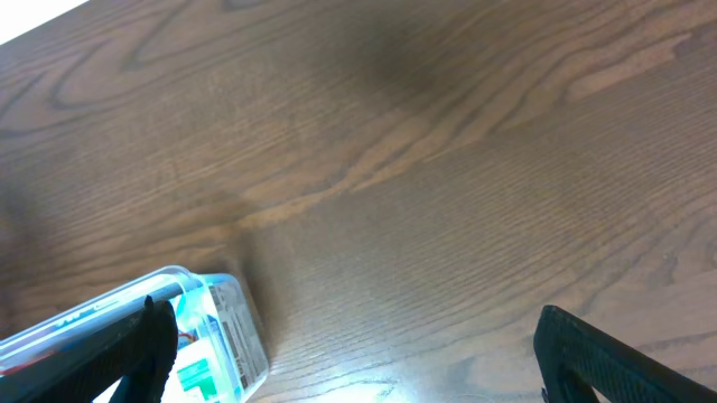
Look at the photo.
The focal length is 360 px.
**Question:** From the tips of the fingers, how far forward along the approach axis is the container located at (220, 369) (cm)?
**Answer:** About 13.6 centimetres, forward only.

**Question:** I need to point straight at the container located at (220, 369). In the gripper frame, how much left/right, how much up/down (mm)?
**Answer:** You'd move 110 millimetres to the left and 175 millimetres down.

